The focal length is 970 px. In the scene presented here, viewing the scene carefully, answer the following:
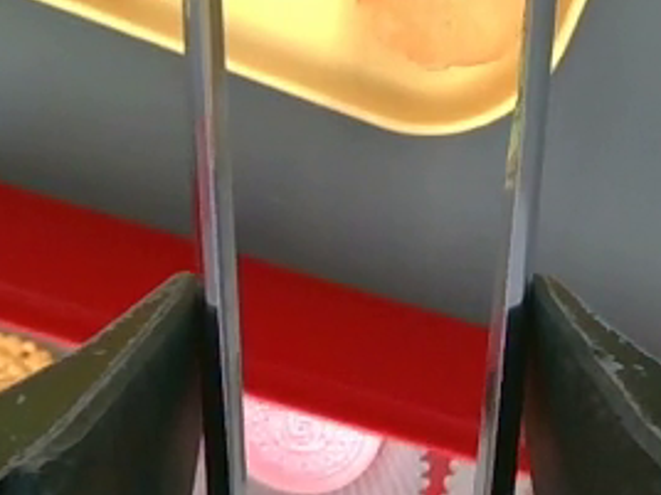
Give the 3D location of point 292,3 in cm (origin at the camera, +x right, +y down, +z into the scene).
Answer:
(-0.9, -6.1, 23.7)

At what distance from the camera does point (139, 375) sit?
10.4cm

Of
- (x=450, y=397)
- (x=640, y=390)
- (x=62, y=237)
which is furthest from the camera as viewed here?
(x=62, y=237)

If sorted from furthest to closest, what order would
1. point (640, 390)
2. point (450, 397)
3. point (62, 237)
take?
point (62, 237), point (450, 397), point (640, 390)

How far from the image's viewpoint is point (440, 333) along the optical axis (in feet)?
0.828

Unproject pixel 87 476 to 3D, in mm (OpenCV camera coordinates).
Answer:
(-20, 19, 84)

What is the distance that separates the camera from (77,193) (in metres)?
0.262

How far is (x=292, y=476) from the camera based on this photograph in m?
0.272

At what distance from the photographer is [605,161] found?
24.4 centimetres

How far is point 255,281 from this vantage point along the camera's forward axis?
251mm

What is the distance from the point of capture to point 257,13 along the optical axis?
239mm

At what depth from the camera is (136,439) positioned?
0.329 feet

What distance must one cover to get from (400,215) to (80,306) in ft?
0.281

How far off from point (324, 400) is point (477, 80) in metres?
0.086

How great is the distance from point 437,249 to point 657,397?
0.533 feet

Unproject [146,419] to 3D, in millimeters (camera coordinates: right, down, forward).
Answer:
(-19, 18, 104)

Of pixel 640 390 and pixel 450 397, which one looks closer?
pixel 640 390

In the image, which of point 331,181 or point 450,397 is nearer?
point 450,397

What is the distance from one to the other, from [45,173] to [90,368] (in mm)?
168

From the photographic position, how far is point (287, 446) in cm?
26.8

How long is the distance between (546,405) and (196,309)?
0.047m

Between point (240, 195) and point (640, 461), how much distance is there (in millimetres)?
187
